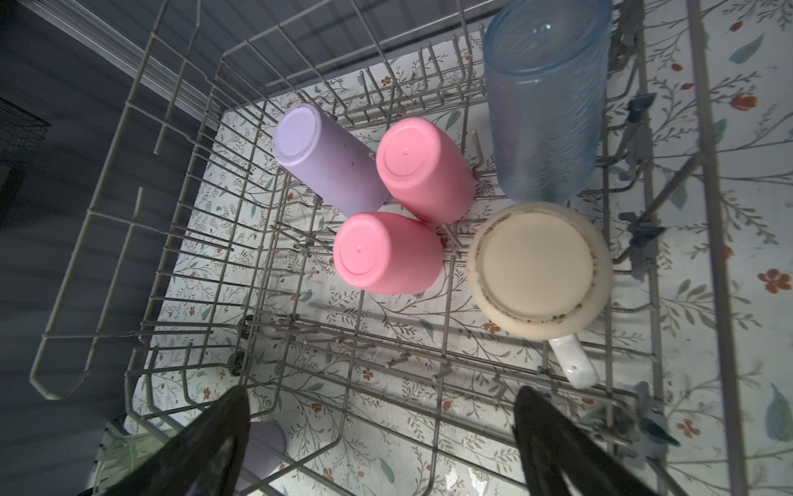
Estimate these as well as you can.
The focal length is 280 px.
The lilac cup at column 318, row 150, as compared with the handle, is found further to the left in the image.
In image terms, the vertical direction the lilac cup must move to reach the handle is down.
